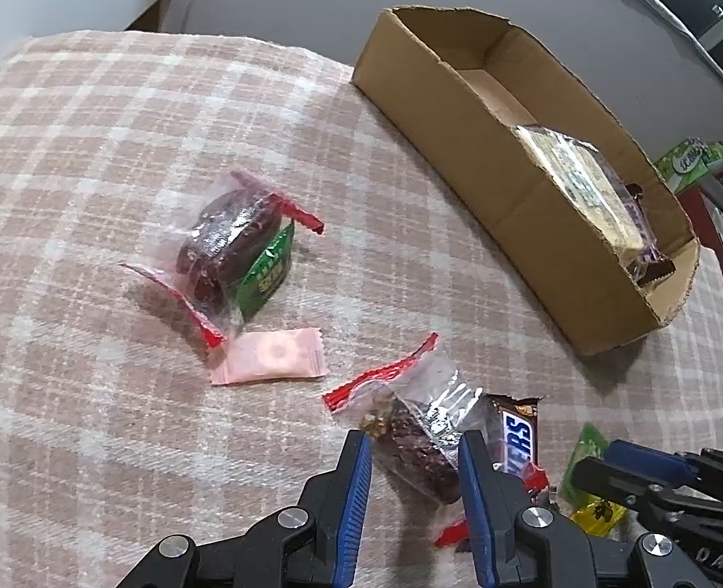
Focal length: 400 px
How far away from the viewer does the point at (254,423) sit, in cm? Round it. approx. 15 cm
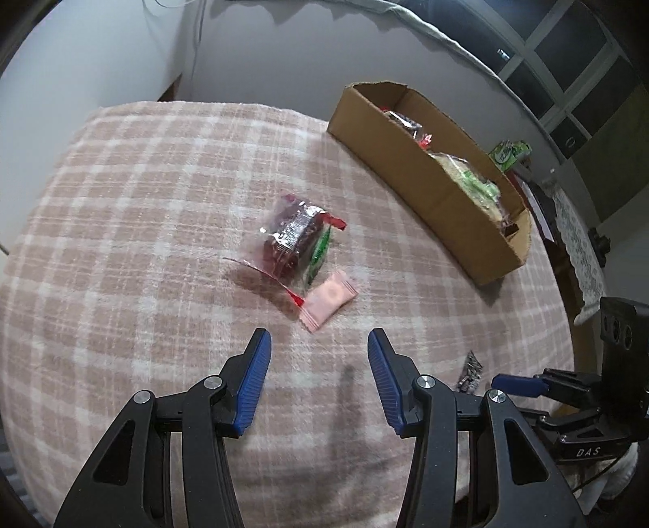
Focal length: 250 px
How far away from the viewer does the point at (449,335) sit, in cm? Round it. approx. 19 cm
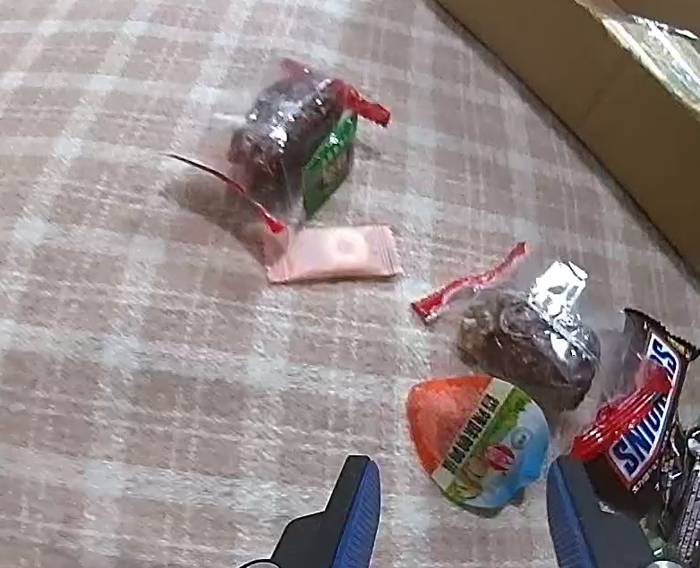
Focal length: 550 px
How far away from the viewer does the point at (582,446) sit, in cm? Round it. approx. 17 cm
